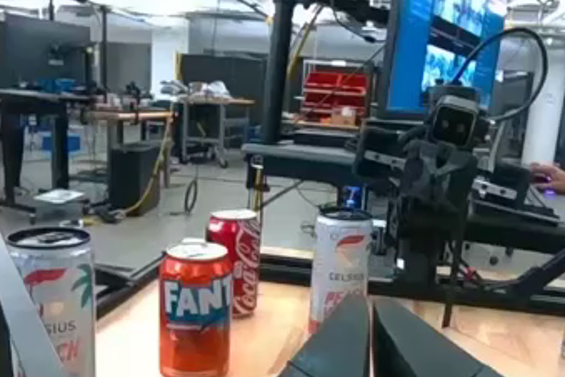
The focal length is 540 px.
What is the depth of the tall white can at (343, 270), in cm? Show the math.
Actual size ≈ 5.4 cm
Endpoints: (312, 268), (367, 272)
Apparent size = sqrt((367 - 312)^2 + (272 - 268)^2) = 55 px
Depth = focal length * actual size / apparent size = 540 * 5.4 / 55 = 53.0 cm
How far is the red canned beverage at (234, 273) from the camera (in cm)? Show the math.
Actual size ≈ 12.4 cm
Endpoints: (234, 211), (234, 316)
Apparent size = 316 - 211 = 105 px
Depth = focal length * actual size / apparent size = 540 * 12.4 / 105 = 63.8 cm
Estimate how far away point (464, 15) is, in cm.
126.5
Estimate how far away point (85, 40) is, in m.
4.11
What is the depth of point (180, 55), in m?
4.97
